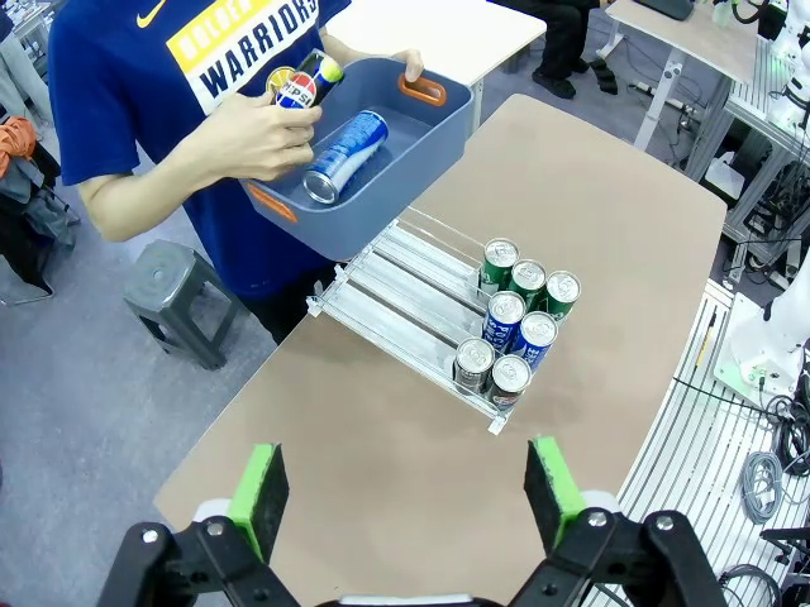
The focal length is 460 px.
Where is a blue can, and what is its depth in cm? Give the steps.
Position in the image: (343, 137)
Opposite edges: (330, 144), (359, 167)
Span in the image = √((359 − 330)² + (167 − 144)²) = 37 px
True span ≈ 4.6 cm
Distance = focal length × true span / span in the image = 460 × 4.6 / 37 = 57.2 cm
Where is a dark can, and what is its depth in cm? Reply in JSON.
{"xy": [303, 86], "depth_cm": 45.6}
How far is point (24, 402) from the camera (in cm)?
158.5
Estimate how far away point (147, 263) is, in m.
1.417
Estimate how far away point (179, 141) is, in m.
0.509
